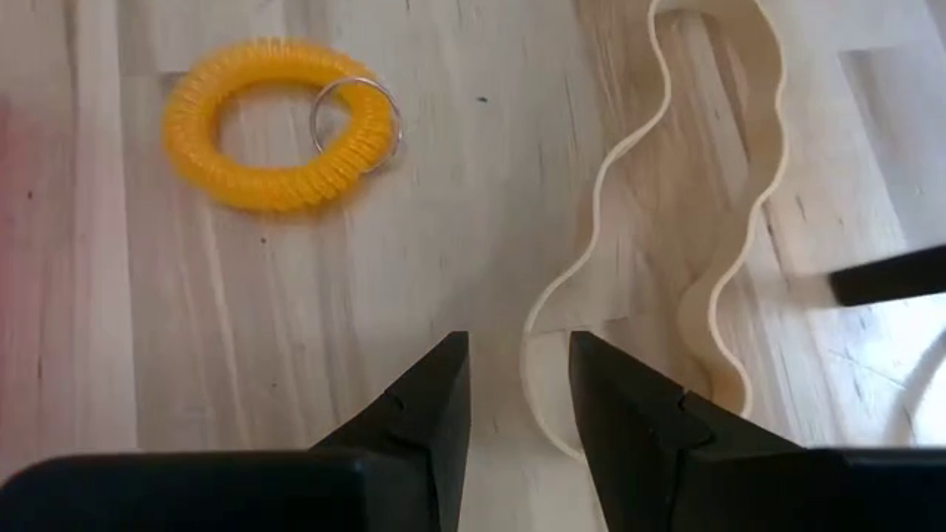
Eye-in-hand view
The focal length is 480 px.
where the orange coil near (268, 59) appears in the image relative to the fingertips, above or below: above
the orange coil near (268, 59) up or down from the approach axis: up
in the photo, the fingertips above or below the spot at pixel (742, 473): above
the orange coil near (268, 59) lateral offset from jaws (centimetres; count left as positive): 6.9
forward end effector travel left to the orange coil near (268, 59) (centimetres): 4.2
